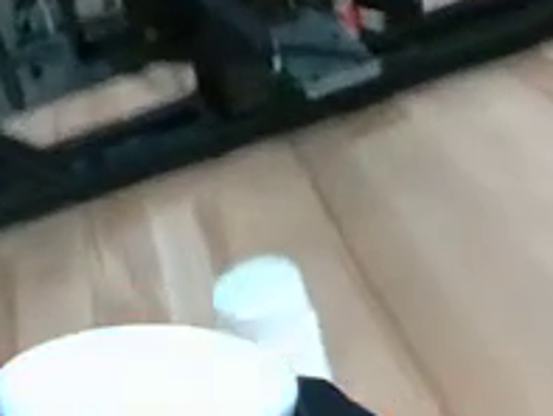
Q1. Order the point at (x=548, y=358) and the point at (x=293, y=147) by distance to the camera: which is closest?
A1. The point at (x=548, y=358) is nearer.

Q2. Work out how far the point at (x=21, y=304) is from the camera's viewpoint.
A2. Looks like 0.522 m.

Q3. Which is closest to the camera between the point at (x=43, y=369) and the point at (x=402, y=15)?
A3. the point at (x=43, y=369)

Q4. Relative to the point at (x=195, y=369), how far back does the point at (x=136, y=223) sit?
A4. Around 0.463 m deeper.

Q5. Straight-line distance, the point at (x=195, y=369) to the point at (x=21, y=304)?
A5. It's about 0.439 m.

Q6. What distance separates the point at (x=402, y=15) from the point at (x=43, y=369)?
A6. Best guess: 0.294 m.

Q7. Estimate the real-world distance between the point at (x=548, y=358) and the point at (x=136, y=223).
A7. Roughly 0.263 m.

